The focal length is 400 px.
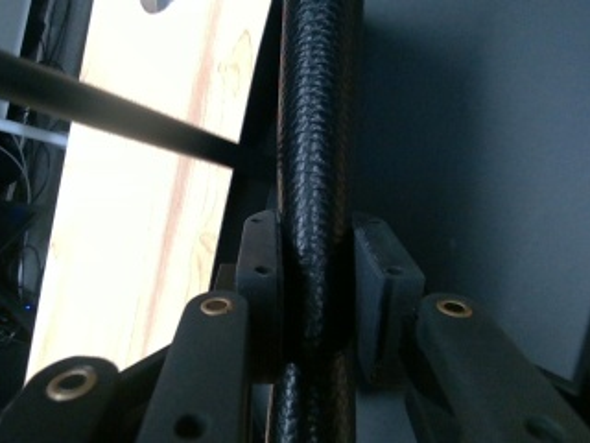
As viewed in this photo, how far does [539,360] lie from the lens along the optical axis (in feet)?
0.49

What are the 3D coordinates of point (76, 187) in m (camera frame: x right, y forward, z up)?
(-0.176, 0.312, 0.028)

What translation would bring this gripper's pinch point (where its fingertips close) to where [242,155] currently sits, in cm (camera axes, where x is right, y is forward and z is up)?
(-2.6, 5.8, 3.6)

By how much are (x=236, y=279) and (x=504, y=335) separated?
0.155ft

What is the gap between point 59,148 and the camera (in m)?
1.42

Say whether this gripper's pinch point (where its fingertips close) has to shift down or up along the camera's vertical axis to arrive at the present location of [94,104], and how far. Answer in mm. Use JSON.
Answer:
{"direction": "up", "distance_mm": 42}

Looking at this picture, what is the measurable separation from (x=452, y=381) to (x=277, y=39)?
0.17 meters

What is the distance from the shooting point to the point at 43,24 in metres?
1.78

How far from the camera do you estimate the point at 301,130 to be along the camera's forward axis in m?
0.10

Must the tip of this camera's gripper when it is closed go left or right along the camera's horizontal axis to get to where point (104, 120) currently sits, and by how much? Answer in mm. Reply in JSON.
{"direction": "left", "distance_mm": 61}

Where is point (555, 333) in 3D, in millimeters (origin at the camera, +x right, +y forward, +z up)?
(92, 146, -40)

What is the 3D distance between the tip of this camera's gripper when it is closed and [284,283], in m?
0.02

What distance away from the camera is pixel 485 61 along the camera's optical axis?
165 millimetres

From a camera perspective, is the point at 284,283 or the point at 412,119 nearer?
the point at 284,283

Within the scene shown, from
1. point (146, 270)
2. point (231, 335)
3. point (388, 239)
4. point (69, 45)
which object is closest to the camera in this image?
point (231, 335)

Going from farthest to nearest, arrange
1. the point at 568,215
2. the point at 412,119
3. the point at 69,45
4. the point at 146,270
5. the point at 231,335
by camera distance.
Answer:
the point at 69,45, the point at 146,270, the point at 412,119, the point at 568,215, the point at 231,335

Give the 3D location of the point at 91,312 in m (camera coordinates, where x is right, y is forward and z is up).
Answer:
(-0.153, 0.291, -0.068)

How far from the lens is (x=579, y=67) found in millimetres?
148

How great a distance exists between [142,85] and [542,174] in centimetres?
24.9

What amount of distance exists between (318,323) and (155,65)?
246 mm

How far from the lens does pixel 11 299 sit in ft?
4.60

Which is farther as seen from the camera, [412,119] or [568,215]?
[412,119]

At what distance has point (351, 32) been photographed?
0.337 feet

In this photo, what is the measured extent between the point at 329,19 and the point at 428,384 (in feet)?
0.28

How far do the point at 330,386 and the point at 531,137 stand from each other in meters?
0.12

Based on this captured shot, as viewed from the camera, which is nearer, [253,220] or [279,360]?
[279,360]

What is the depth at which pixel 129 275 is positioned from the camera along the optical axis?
0.27m
